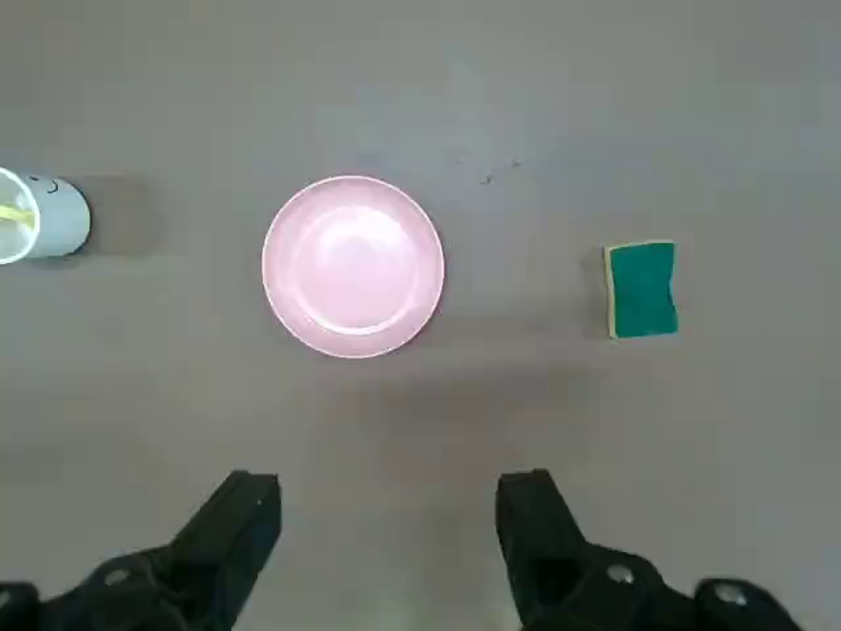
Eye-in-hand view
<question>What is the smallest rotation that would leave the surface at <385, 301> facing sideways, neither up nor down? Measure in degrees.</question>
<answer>89 degrees</answer>
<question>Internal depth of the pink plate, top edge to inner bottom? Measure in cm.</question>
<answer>2 cm</answer>
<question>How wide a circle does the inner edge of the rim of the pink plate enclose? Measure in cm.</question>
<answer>19 cm</answer>
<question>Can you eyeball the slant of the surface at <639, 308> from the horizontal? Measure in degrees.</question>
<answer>3 degrees</answer>
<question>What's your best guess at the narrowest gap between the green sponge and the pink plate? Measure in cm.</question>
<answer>18 cm</answer>
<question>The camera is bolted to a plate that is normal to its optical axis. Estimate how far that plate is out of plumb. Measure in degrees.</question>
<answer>81 degrees</answer>
